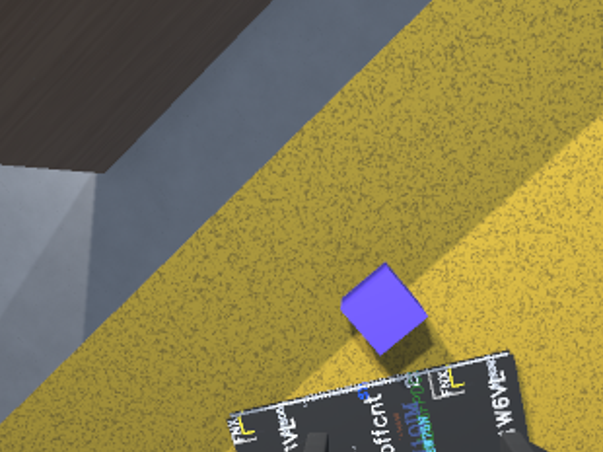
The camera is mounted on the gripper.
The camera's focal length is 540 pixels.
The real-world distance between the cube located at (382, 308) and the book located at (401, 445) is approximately eleven centimetres.
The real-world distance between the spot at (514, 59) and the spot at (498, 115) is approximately three centimetres.
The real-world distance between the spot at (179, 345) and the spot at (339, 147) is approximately seventeen centimetres.
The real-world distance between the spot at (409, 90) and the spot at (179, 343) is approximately twenty-two centimetres.
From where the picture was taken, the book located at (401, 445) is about thirty-five centimetres away.
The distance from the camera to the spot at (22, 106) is seventy-four centimetres.
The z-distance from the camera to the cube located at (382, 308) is thirty-two centimetres.
